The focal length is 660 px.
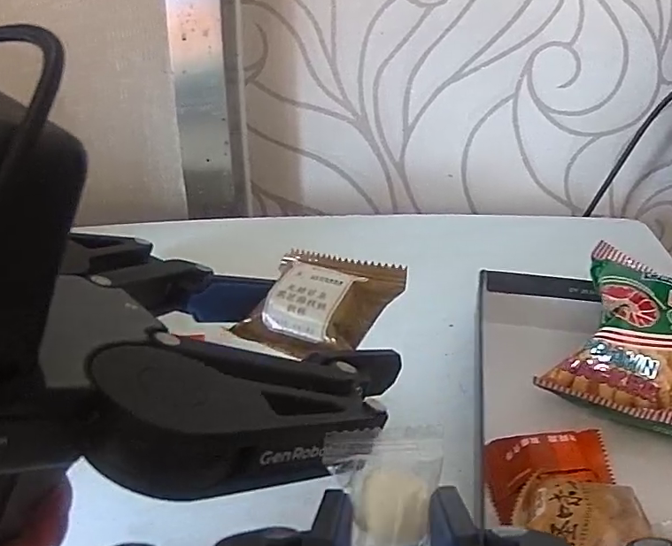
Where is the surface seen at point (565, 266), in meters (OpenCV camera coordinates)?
(0.185, -0.007, 0.512)

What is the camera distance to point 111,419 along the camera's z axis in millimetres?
140

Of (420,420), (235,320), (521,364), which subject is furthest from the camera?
(521,364)

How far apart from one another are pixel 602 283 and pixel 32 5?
1.812 ft

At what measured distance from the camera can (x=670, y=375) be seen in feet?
1.048

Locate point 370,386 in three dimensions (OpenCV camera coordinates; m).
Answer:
(0.012, 0.039, 0.222)

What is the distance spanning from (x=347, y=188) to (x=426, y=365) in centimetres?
32.9

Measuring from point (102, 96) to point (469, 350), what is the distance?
1.393 feet

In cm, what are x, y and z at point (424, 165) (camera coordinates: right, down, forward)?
(9.2, -11.5, 68.5)

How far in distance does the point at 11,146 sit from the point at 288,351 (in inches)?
6.56

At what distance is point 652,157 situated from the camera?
663mm

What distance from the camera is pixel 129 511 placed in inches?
12.47

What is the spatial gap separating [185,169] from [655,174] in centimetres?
50.2

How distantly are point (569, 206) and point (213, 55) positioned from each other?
1.348ft

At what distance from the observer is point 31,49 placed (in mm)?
572

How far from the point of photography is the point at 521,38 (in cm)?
60.5

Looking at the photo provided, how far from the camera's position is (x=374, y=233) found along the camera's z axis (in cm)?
55.8

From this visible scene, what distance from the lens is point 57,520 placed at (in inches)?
7.37

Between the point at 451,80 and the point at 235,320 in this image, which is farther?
the point at 451,80

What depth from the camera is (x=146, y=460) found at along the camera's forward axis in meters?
0.139

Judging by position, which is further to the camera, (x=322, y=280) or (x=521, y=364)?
(x=521, y=364)

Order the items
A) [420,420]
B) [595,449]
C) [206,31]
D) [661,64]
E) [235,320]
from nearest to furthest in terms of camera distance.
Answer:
[235,320] < [595,449] < [420,420] < [206,31] < [661,64]

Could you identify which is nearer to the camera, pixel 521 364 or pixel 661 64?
pixel 521 364
